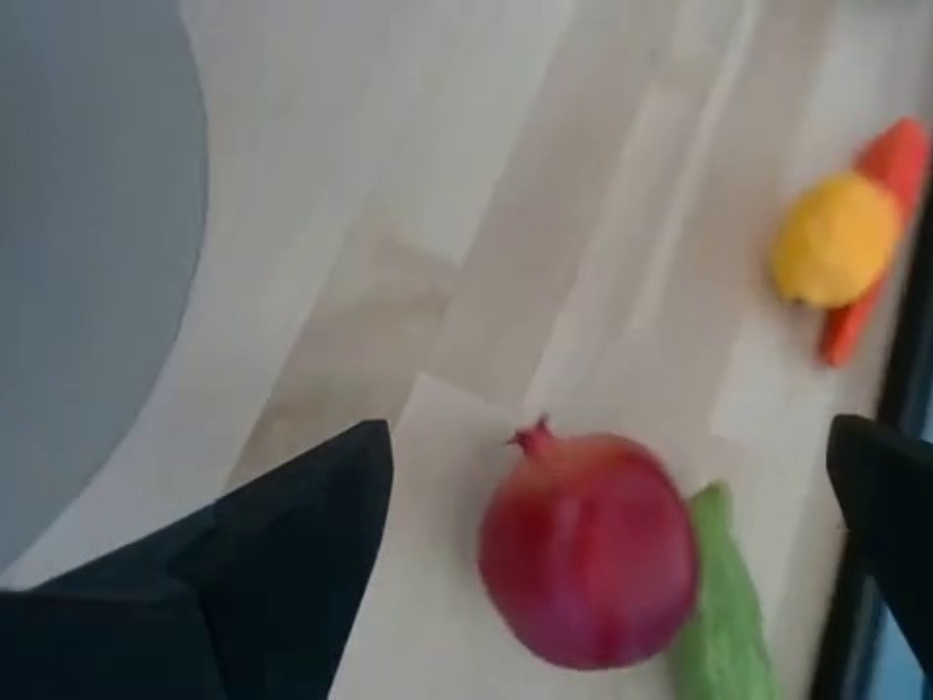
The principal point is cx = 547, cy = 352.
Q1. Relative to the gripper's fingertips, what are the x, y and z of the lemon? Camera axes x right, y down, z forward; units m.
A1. (0.128, -0.065, 0.192)

